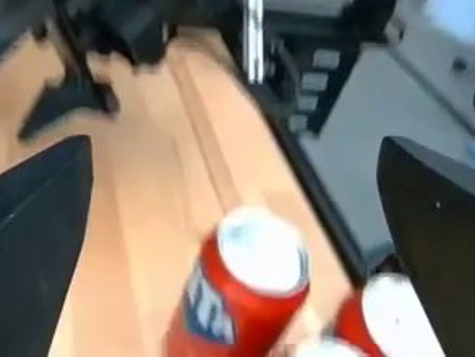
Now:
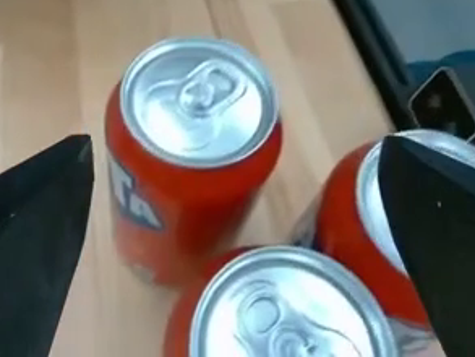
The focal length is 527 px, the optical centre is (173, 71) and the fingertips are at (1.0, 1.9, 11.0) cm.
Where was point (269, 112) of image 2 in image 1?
[304, 265]
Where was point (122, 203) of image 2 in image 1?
[202, 321]
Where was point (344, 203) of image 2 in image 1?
[353, 323]
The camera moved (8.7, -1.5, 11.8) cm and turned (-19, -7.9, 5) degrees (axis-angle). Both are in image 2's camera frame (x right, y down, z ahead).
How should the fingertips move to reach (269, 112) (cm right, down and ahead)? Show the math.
Match in image 1: (304, 265)
Lens distortion: small
Corrected for the turn = (304, 265) rotated by (19, 7.9, -5) degrees = (383, 72)
Disparity in x = 383 - 269 = 114 px
Pixels from centre = 383 - 173 = 210 px
Depth = (focal length * move right - pixels from centre * move ahead) / disparity = (527 * 8.7 - 210 * 11.8) / 114 = (4584.9 - 2478) / 114 = 2106.9 / 114 = 18.5 cm
Right of the camera = (x - centre x) * depth / focal length = (269 - 173) * 18.5 / 527 = 3.4 cm
Down from the camera = (y - centre y) * depth / focal length = (112 - 71) * 18.5 / 527 = 1.4 cm
Offset = (right, down, depth) - fingertips = (3.4, 1.4, 18.5) - (1.0, 1.9, 11.0) = (2.4, -0.5, 7.5) cm
Between the fingers? no
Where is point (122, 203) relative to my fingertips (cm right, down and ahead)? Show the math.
Match in image 1: (202, 321)
Lens distortion: small
Corrected for the turn = (202, 321) rotated by (19, 7.9, -5) degrees = (283, 126)
Disparity in x = 283 - 122 = 161 px
Pixels from centre = 283 - 173 = 110 px
Depth = (focal length * move right - pixels from centre * move ahead) / disparity = (527 * 8.7 - 110 * 11.8) / 161 = (4584.9 - 1298) / 161 = 3286.9 / 161 = 20.4 cm
Right of the camera = (x - centre x) * depth / focal length = (122 - 173) * 20.4 / 527 = -2.0 cm
Down from the camera = (y - centre y) * depth / focal length = (203 - 71) * 20.4 / 527 = 5.1 cm
Offset = (right, down, depth) - fingertips = (-2.0, 5.1, 20.4) - (1.0, 1.9, 11.0) = (-3.0, 3.2, 9.4) cm
Between the fingers? no
